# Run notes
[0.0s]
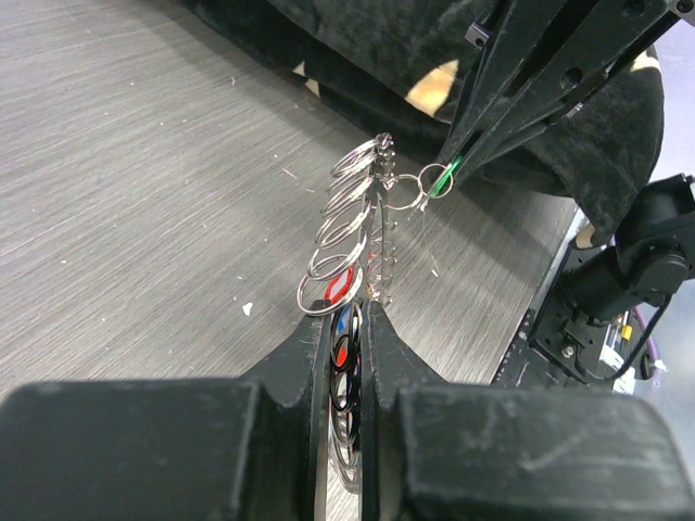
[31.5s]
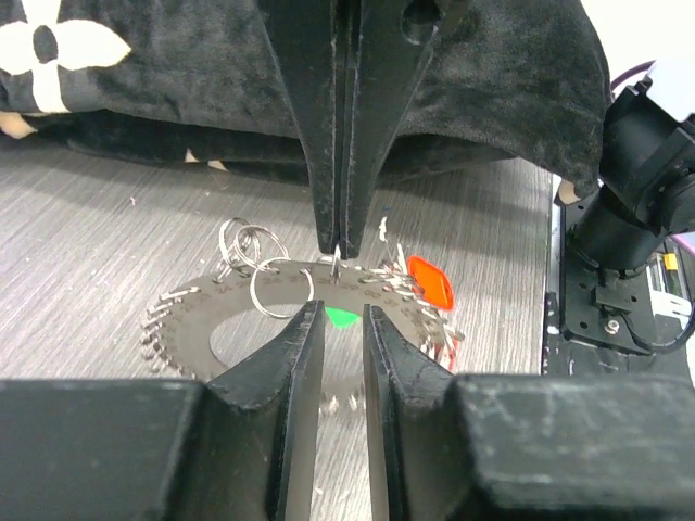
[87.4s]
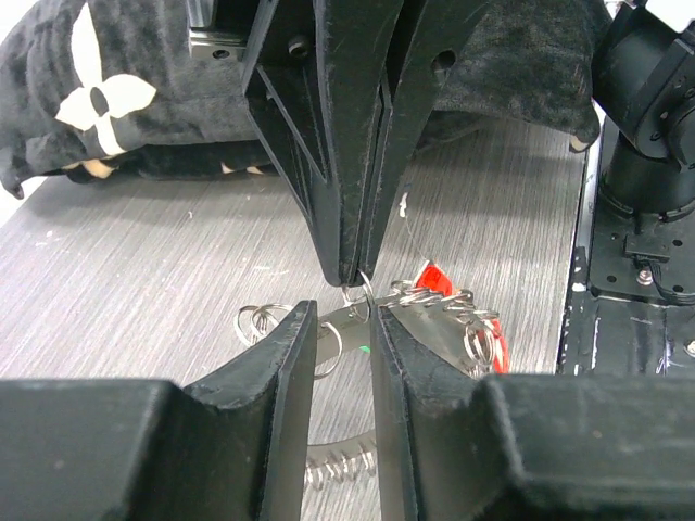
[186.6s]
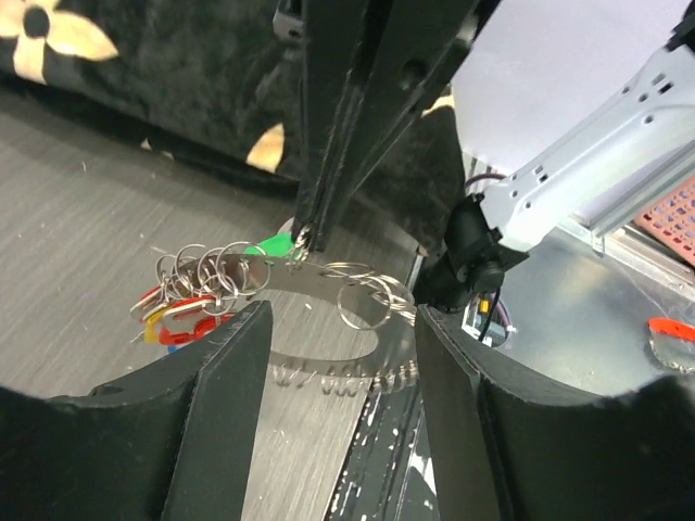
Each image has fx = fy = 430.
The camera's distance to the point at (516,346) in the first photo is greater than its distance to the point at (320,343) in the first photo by 0.298 metres.
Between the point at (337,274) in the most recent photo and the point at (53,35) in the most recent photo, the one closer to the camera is the point at (337,274) in the most recent photo.
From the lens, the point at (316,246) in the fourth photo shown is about 0.172 metres away.
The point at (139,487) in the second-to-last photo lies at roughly 0.031 metres from the camera.
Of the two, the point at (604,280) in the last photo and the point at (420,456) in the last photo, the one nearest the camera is the point at (420,456) in the last photo.
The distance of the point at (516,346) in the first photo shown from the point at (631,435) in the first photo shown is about 0.399 metres.
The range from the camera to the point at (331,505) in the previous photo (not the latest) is 0.281 metres.
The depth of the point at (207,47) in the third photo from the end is 0.326 metres.
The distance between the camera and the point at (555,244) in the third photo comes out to 0.347 metres.
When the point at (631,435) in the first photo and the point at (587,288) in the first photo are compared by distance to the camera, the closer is the point at (631,435) in the first photo.
